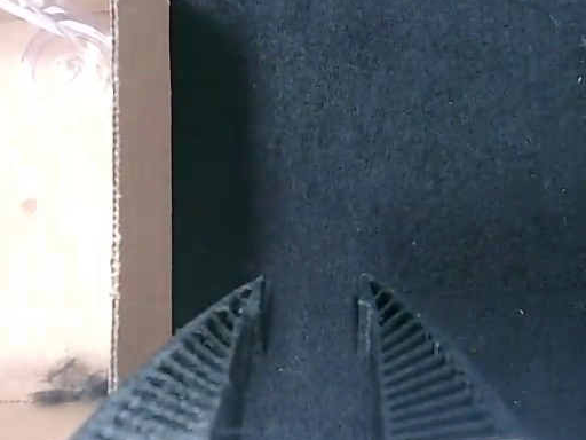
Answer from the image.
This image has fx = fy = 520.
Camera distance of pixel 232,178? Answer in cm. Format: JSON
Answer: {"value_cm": 21.3}
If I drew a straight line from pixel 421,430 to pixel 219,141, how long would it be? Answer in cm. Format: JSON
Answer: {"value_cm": 15.2}
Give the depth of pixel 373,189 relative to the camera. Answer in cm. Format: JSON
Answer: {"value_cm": 20.7}
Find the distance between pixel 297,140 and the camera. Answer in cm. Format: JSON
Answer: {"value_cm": 21.1}
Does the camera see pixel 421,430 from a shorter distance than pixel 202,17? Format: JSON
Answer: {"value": true}
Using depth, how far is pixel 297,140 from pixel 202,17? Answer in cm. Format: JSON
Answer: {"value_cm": 6.5}
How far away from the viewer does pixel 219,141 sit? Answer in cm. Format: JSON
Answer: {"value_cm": 21.5}
